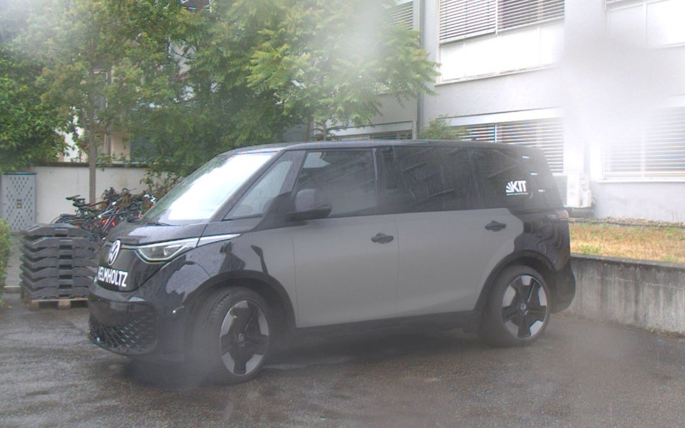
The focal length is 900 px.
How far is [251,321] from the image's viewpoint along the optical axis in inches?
284

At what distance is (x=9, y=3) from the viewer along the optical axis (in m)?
22.7

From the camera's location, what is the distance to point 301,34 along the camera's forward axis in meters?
18.7

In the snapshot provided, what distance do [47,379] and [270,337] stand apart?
1795 mm

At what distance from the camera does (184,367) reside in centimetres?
743

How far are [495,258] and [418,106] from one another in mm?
14223

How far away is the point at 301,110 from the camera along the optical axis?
2106 centimetres

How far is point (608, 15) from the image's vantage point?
17067 mm

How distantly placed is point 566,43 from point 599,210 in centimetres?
326

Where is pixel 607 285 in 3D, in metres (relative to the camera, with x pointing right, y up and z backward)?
(2.88, -0.74, -9.86)

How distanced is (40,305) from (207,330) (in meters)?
4.88

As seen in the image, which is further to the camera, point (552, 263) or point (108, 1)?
point (108, 1)

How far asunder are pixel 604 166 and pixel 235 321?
1186 centimetres

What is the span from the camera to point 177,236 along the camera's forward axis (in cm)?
686

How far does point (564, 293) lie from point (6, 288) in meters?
7.45

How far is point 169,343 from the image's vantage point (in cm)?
686

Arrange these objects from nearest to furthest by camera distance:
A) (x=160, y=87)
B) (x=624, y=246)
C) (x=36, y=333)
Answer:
(x=36, y=333) < (x=624, y=246) < (x=160, y=87)

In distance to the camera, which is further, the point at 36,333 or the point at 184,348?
the point at 36,333

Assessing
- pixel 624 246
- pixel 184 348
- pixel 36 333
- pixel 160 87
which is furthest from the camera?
pixel 160 87

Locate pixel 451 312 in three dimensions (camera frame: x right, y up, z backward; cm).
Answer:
(97, -83, -800)

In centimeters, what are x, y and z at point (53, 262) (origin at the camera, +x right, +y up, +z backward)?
(-348, -56, -1074)

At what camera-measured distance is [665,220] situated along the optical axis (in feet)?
51.9

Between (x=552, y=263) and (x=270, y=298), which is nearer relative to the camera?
(x=270, y=298)
